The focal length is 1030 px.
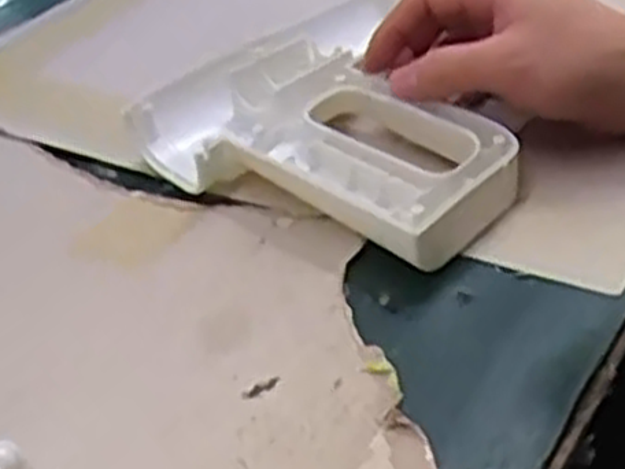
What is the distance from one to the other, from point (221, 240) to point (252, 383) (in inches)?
3.91

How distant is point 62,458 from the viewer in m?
0.359

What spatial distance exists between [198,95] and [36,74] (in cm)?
14.2

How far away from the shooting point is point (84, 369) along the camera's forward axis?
0.405 meters

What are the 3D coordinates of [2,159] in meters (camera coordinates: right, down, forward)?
(-0.161, -0.039, 0.552)

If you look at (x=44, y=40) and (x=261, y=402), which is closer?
(x=261, y=402)

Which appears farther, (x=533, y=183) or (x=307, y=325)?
(x=533, y=183)

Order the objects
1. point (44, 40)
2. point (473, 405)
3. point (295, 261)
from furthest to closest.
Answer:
point (44, 40)
point (295, 261)
point (473, 405)

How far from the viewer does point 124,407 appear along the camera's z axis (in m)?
0.382

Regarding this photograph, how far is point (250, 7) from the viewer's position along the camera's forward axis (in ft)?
2.467

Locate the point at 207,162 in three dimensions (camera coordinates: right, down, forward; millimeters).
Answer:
(-48, -33, 476)

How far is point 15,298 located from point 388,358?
173 millimetres

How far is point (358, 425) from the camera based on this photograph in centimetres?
35.5

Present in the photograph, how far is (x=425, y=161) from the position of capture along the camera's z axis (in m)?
0.524

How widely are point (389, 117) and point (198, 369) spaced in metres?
0.207

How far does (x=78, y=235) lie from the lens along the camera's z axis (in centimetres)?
48.1

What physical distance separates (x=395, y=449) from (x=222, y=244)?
0.151 m

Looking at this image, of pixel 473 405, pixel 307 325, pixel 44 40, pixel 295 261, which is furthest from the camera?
pixel 44 40

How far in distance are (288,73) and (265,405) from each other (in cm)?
24.3

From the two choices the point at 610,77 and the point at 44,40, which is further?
the point at 44,40

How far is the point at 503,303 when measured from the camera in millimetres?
400

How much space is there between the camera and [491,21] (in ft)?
1.568

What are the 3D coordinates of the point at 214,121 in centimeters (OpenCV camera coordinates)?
(-5.0, -5.8, 53.8)
